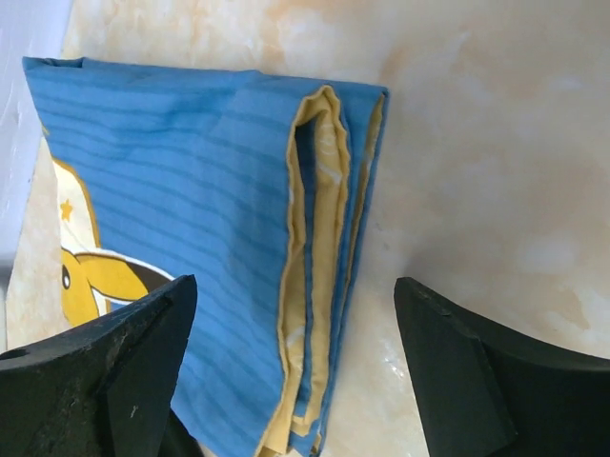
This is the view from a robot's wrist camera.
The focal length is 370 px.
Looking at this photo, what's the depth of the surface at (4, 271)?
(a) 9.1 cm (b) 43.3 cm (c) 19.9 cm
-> (b) 43.3 cm
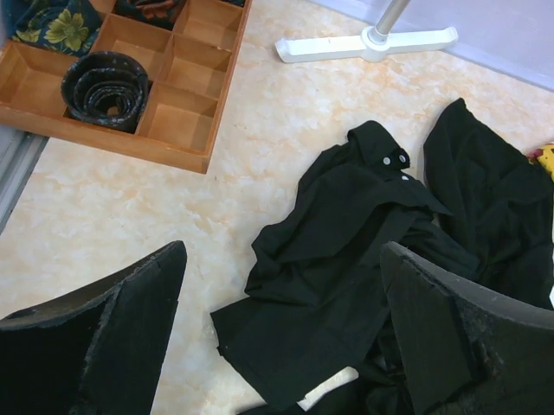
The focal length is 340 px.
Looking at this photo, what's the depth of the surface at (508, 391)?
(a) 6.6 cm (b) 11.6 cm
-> (a) 6.6 cm
